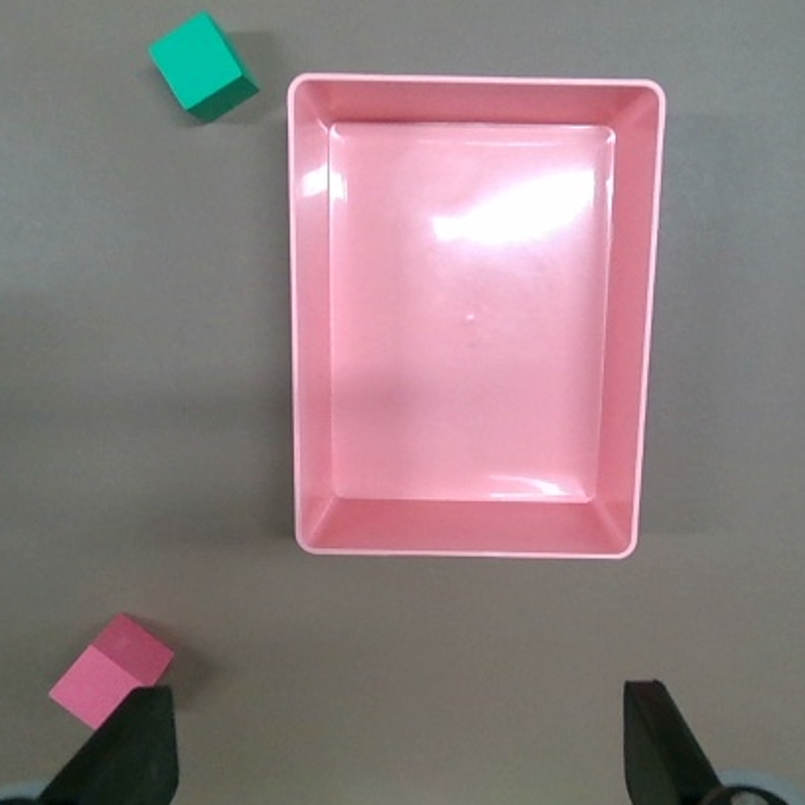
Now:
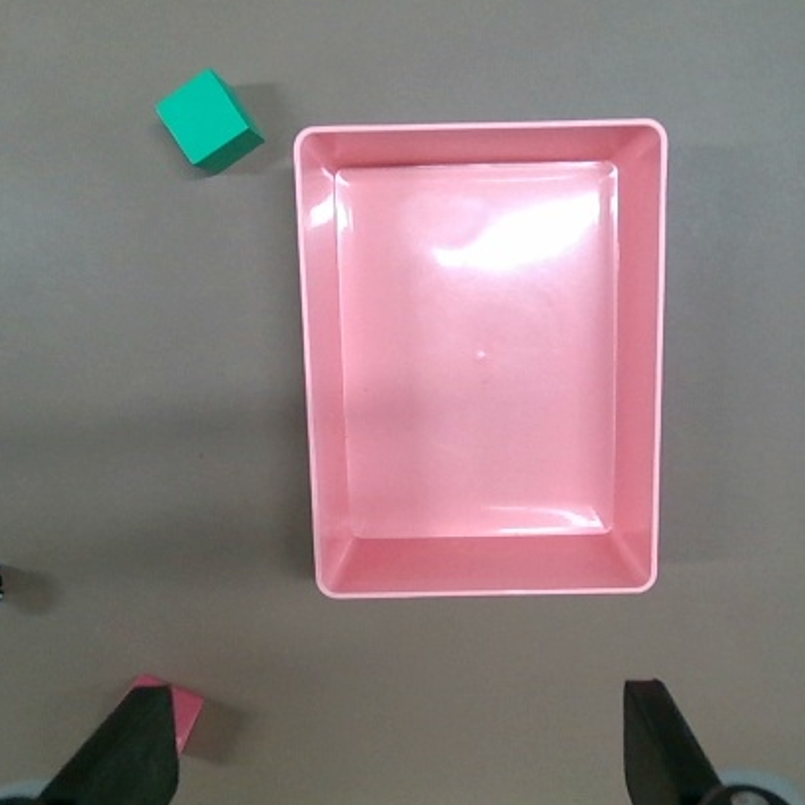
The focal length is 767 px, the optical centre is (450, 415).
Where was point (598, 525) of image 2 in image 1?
[581, 494]
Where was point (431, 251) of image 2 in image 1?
[423, 210]
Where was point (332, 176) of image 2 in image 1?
[326, 128]
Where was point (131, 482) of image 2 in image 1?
[113, 433]
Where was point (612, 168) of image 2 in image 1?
[609, 133]
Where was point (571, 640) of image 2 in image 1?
[549, 607]
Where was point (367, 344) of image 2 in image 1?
[356, 302]
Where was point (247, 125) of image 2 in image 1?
[241, 72]
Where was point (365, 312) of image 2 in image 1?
[355, 270]
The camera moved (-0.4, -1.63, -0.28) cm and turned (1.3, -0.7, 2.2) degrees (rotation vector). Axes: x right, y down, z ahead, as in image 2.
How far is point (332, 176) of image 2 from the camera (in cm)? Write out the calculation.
In image 1: (326, 128)
Lens distortion: small
With the camera's turn undone = (326, 128) rotated by (-1.3, 0.7, -2.2) degrees = (326, 153)
Parallax in y = 153 - 176 = -23 px
Pixels from centre = 153 - 415 = -262 px
Depth = (focal length * move down - pixels from centre * move ahead) / parallax = (767 * (-1.63) - (-262) * (-0.28)) / (-23) = (-1250.21 - 73.36) / (-23) = -1323.57 / (-23) = 57.5 cm
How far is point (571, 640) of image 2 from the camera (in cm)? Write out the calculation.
In image 1: (549, 607)
Lens distortion: small
With the camera's turn undone = (549, 607) rotated by (-1.3, 0.7, -2.2) degrees = (567, 622)
Parallax in y = 622 - 640 = -18 px
Pixels from centre = 622 - 415 = 207 px
Depth = (focal length * move down - pixels from centre * move ahead) / parallax = (767 * (-1.63) - 207 * (-0.28)) / (-18) = (-1250.21 - (-57.96)) / (-18) = -1192.25 / (-18) = 66.2 cm
